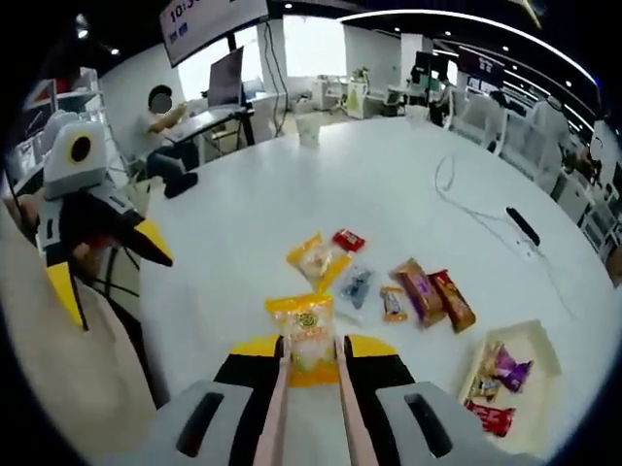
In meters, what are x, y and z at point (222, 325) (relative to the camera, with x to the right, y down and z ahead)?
(-0.105, 0.097, 0.203)

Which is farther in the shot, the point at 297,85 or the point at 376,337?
the point at 297,85

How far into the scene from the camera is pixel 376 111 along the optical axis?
10.212 feet

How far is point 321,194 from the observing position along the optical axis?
0.36 m

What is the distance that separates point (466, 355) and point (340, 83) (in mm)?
4646

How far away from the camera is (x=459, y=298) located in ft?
0.64

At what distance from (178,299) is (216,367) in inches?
4.42

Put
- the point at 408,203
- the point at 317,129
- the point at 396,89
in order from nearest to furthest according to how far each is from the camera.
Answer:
the point at 408,203 → the point at 317,129 → the point at 396,89

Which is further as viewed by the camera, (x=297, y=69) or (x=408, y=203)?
(x=297, y=69)

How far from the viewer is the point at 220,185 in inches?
16.36

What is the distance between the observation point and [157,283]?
242mm

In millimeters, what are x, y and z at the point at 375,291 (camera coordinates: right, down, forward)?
(69, 58, 219)

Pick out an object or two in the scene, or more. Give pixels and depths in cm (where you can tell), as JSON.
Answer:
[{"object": "white worktop", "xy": [389, 184], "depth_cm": 37.7}, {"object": "tray", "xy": [530, 354]}, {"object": "yellow snack packet", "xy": [305, 328], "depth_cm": 13.1}]

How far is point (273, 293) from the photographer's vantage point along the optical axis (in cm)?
23.1

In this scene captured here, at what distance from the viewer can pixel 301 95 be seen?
3964mm

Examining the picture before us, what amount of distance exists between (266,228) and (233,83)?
0.61 metres

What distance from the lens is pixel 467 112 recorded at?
1.18 m

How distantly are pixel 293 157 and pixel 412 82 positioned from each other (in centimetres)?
406.2
